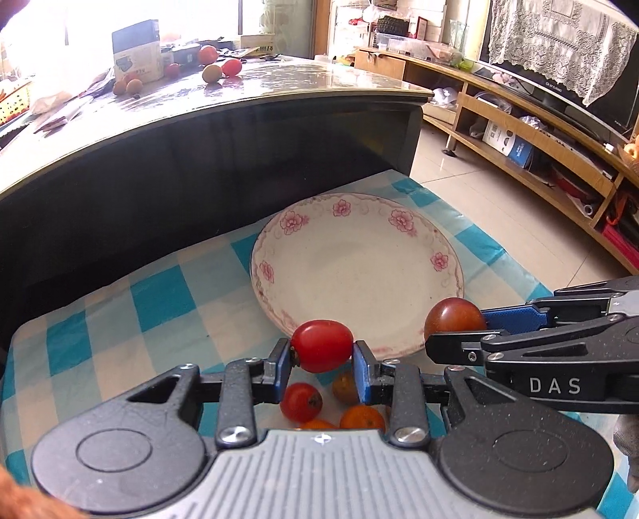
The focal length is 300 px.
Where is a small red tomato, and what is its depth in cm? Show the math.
Position in the image: (322, 345)
Edges: (296, 353), (352, 335)
Span in pixels = √((352 - 296)² + (353 - 335)²) = 59 px
True span ≈ 2.9 cm
Depth = focal length · true span / span in pixels = 300 · 2.9 / 59 = 14.7 cm
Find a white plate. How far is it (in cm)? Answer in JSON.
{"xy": [360, 276], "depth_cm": 26.6}
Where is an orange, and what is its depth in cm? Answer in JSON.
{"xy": [362, 417], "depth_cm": 17.3}
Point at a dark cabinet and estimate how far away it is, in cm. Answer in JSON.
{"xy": [200, 168], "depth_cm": 23.6}
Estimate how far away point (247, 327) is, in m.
0.24
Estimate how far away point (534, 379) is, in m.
0.08
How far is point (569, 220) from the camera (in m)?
0.93
